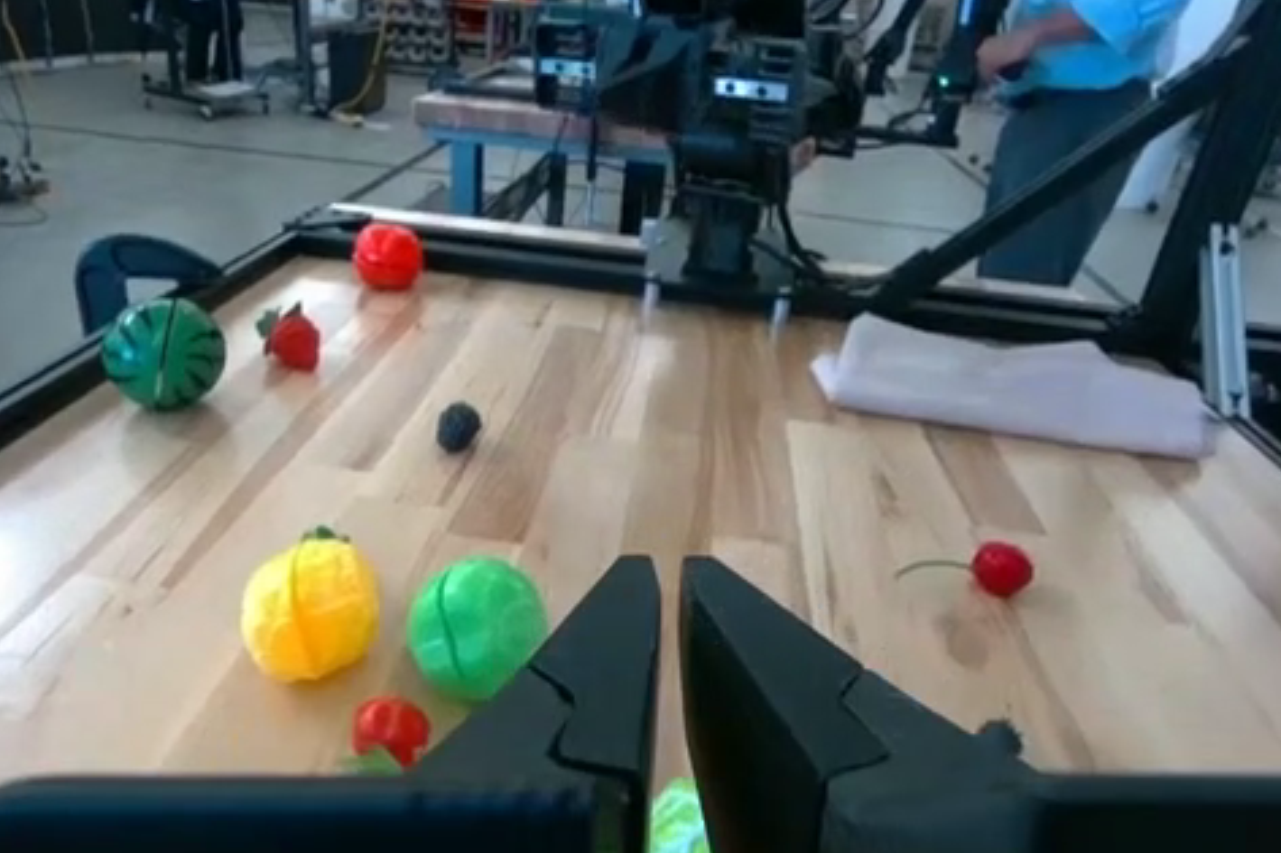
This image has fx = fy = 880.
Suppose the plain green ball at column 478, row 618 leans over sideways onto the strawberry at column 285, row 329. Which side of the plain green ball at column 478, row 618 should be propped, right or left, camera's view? left
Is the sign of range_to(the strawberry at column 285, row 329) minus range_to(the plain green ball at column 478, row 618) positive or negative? positive
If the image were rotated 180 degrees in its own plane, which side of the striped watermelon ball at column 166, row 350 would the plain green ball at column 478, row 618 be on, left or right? left
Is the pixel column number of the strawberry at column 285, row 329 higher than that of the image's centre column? no
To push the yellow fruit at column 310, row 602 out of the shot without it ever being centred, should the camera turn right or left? right
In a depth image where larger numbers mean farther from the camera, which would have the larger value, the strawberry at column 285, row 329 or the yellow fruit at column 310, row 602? the strawberry
